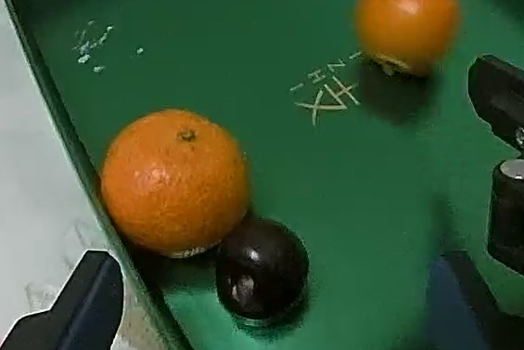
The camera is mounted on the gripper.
Which item is bigger in physical size, the orange @ (x=172, y=176) or the small dark round fruit @ (x=260, y=260)?
(A) the orange
(B) the small dark round fruit
Answer: A
The orange @ (x=172, y=176) stays put; if you carried the small dark round fruit @ (x=260, y=260) there, would you move it right or left across the image?
(A) right
(B) left
Answer: B
To get to the small dark round fruit @ (x=260, y=260), what vertical direction in the photo does the orange @ (x=172, y=176) need to move in?
(A) down
(B) up
Answer: A
